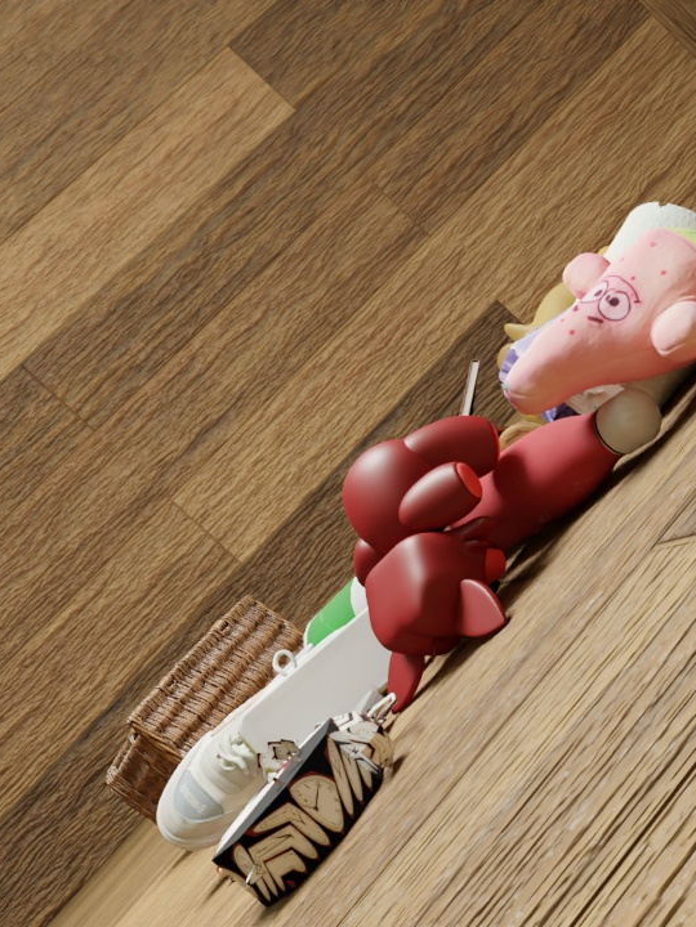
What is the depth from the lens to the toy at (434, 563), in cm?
91.5
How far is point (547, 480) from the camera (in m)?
0.911
